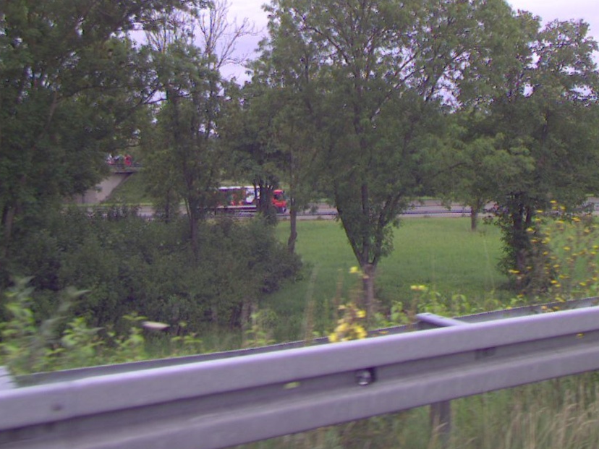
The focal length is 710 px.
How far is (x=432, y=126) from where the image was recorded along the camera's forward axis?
29.8 metres

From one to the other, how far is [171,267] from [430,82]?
1330 centimetres

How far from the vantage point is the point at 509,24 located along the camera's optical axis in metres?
29.1

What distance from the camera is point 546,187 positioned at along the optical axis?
34.9 m

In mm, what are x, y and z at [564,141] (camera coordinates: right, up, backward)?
(13779, 4152, -37076)

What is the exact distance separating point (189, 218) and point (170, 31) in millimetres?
8699

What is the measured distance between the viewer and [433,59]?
2674 centimetres

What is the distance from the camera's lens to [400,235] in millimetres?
58694

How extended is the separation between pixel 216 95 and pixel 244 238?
7.09 m

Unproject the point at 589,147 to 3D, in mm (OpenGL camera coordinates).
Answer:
(14792, 3798, -36377)

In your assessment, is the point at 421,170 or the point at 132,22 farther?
the point at 421,170

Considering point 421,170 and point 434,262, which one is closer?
point 421,170

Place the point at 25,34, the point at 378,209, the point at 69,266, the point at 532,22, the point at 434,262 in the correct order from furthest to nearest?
the point at 434,262
the point at 532,22
the point at 378,209
the point at 69,266
the point at 25,34

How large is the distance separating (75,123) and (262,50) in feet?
32.1

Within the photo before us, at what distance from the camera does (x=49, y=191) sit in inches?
970

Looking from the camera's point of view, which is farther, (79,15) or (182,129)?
(182,129)

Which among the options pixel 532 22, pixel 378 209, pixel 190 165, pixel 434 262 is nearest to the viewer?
pixel 378 209

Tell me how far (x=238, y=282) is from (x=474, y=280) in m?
14.7

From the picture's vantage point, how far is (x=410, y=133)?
32.1 metres

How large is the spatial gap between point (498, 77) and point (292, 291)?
13.7m

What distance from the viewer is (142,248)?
33863 mm

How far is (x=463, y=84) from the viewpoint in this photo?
99.8 ft

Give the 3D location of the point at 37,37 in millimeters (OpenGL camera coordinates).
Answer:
(-9016, 6182, -23917)
